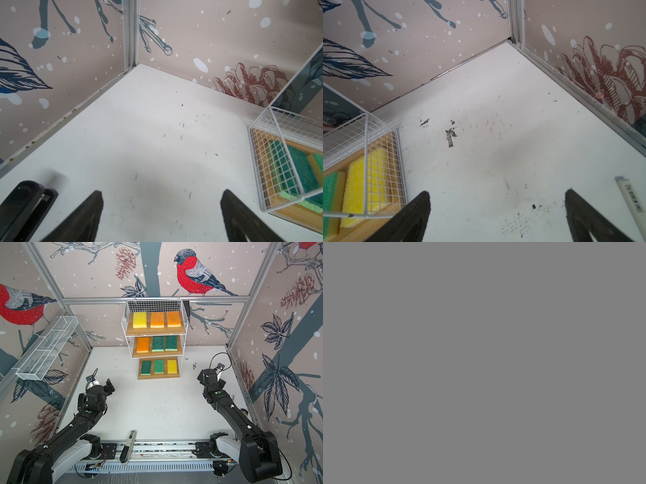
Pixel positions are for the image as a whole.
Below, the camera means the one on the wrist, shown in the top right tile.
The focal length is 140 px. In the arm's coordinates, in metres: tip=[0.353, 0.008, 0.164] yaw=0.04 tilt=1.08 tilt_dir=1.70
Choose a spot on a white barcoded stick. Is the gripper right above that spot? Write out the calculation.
White barcoded stick: pixel (635, 205)
Where the gripper would land: (513, 209)
Offset right in the image ≈ 0.174 m
Offset up in the image ≈ 0.001 m
Image right, in the arm's axes = (cos(yaw), sin(yaw)) = (cos(0.04), sin(0.04)) = (0.999, 0.040)
Image up, in the arm's axes = (-sin(yaw), cos(yaw)) = (-0.040, 0.999)
Move = offset right × image right + offset up × image up = 0.174 × (0.999, 0.040) + 0.001 × (-0.040, 0.999) = (0.174, 0.008) m
Goal = tip + move = (0.353, 0.008) + (0.174, 0.008) = (0.527, 0.016) m
Length of the move = √(0.174² + 0.008²) = 0.174 m
Lined up (within 0.02 m)? 0.174 ≥ 0.02, so no
